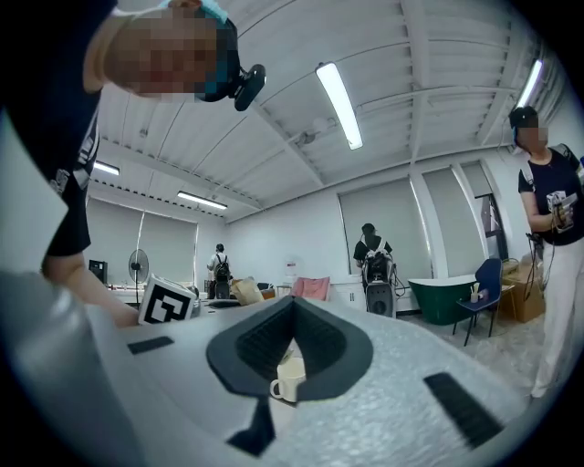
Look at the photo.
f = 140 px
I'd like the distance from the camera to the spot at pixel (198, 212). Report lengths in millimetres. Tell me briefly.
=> The range from the camera to the spot at pixel (198, 212) is 4198 mm.
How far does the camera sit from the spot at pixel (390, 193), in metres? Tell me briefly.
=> From where the picture was taken, the spot at pixel (390, 193) is about 2.437 m away.
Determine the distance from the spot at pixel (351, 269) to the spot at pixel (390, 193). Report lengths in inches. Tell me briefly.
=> From the spot at pixel (351, 269) to the spot at pixel (390, 193) it is 68.6 in.
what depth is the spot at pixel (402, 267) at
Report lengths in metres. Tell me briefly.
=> The spot at pixel (402, 267) has a depth from the camera of 2.106 m.
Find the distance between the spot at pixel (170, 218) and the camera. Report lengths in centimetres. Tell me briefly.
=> Seen from the camera, the spot at pixel (170, 218) lies at a depth of 349.1 cm.
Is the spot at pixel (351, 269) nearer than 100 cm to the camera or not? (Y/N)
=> N
